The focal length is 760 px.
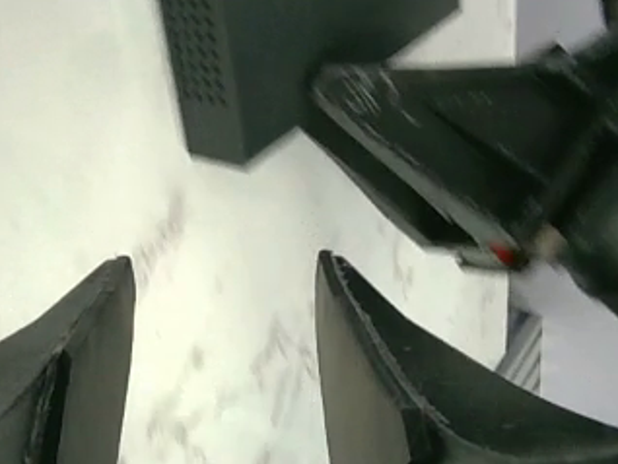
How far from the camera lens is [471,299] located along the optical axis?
522mm

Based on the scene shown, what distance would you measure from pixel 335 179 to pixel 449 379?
0.247 m

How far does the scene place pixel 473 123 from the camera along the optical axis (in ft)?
0.837

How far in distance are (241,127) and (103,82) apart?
0.142 ft

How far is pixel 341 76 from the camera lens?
0.250m

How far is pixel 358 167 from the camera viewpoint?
0.950 feet

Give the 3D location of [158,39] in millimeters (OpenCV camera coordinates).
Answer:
(-46, -58, 225)

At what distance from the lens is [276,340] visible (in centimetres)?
32.6

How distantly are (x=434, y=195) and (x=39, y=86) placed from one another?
0.433ft

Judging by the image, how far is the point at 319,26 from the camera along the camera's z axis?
9.88 inches

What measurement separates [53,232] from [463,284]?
33.8 centimetres

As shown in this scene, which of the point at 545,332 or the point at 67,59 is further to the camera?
the point at 545,332

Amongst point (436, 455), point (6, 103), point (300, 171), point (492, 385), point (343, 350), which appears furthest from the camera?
point (300, 171)

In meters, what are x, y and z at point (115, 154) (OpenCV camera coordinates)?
(-0.058, -0.023, 0.222)

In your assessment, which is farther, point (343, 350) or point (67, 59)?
point (67, 59)

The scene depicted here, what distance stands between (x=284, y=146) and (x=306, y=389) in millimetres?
123

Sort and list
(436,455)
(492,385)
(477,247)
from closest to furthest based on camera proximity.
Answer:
(436,455), (492,385), (477,247)

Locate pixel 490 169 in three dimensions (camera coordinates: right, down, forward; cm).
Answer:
(5.9, -2.1, 25.8)

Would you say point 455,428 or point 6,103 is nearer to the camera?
point 455,428

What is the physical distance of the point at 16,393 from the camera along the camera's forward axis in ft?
0.262

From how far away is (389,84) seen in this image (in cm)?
25.3

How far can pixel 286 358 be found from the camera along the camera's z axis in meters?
0.338

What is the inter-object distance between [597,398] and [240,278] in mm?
511
